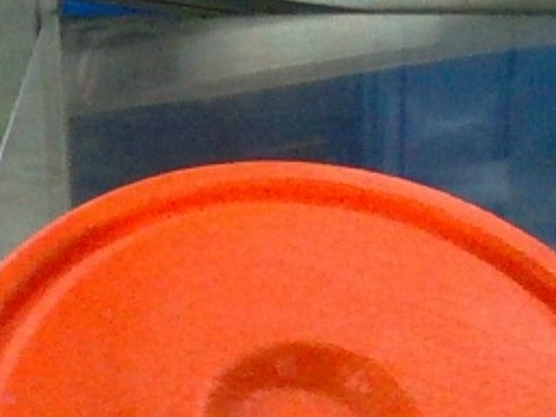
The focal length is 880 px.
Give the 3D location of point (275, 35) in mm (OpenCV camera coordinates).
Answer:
(-4, -125, 653)

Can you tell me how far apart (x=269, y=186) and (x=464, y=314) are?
1.8 cm

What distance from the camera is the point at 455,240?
0.072 meters

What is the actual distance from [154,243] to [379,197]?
0.060ft

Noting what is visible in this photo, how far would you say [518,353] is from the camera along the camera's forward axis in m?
0.069

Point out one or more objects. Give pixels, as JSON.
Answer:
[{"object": "steel table", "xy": [392, 102]}]

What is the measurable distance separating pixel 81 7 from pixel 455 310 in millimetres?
707

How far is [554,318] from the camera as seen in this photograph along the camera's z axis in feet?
0.231

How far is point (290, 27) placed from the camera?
673 millimetres

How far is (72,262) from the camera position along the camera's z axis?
6.7 centimetres

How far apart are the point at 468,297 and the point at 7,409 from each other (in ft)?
0.121

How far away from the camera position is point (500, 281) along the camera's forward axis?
0.071m

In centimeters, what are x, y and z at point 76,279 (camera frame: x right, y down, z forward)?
(-1.6, 0.6, 6.7)

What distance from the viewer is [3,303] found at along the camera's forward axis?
0.065 meters

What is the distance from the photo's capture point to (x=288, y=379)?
0.068 meters
